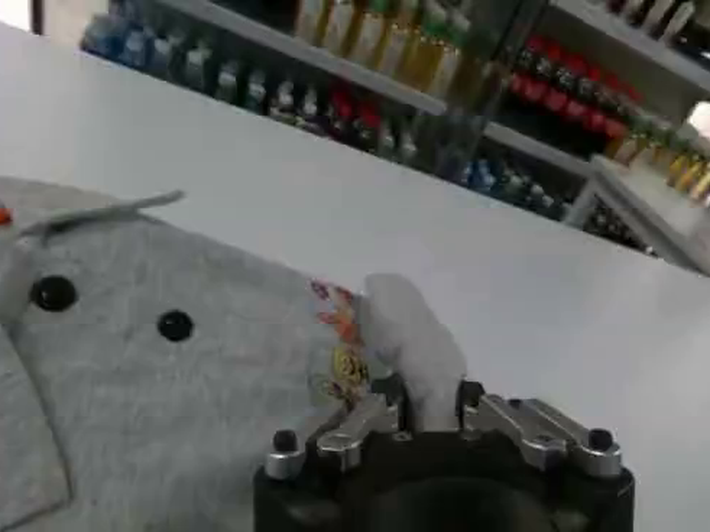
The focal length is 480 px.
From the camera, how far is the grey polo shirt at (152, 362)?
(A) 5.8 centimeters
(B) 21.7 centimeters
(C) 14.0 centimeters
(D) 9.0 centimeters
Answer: B
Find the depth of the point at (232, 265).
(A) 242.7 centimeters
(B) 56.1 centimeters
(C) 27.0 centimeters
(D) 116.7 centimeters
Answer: C
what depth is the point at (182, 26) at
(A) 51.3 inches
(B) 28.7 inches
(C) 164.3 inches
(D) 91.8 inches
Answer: A
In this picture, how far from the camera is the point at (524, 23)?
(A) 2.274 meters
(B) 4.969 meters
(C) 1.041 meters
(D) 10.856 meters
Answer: C
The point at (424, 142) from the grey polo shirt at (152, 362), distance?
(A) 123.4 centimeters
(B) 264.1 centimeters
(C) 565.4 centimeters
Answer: A
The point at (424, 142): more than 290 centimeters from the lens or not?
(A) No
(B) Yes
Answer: A
